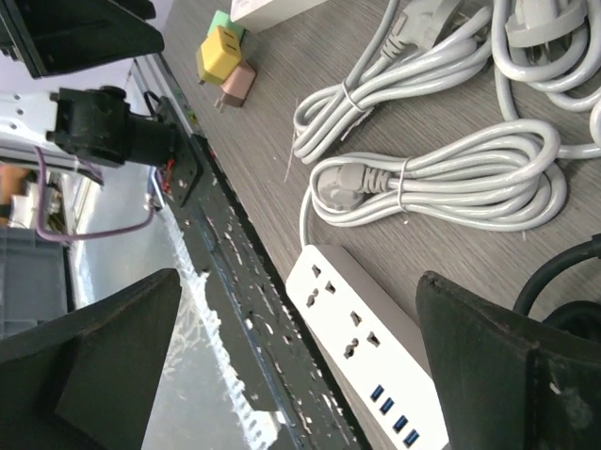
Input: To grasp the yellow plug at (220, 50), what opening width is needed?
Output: approximately 59 mm
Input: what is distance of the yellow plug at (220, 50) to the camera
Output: approximately 403 mm
